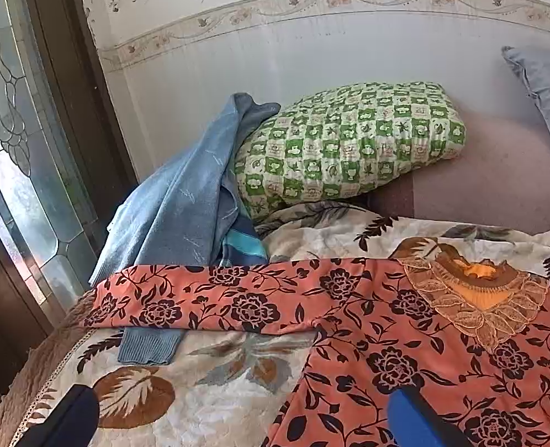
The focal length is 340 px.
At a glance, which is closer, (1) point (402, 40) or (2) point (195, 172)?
(2) point (195, 172)

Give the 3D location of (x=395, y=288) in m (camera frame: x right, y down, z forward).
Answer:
(0.194, 0.097, 0.513)

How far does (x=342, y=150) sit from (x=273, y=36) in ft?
1.754

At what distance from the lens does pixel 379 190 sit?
740 millimetres

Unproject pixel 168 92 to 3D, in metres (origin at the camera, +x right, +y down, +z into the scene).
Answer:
(-0.370, -0.491, 1.129)

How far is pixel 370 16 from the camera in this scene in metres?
0.826

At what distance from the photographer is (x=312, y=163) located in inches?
26.35

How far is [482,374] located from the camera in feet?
1.118

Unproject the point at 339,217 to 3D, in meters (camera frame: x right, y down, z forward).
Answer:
(0.134, -0.014, 0.695)

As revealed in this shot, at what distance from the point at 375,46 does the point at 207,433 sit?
100.7cm

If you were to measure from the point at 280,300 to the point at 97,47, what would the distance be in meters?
1.121

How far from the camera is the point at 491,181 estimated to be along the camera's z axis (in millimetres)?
643

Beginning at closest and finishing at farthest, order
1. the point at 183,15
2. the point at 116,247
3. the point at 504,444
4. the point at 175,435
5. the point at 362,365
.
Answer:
the point at 504,444 → the point at 175,435 → the point at 362,365 → the point at 116,247 → the point at 183,15

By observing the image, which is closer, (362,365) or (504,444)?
(504,444)

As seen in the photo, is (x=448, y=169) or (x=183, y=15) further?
(x=183, y=15)

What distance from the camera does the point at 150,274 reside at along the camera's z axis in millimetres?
570

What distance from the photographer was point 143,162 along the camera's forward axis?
1.263 m

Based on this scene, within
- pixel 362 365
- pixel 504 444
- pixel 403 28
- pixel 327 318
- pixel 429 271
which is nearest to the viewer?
pixel 504 444

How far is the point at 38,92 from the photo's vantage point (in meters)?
0.809

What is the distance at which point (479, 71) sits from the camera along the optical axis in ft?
2.580

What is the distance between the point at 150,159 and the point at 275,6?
77.3cm

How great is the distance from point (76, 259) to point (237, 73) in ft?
2.634

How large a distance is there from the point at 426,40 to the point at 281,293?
832 mm
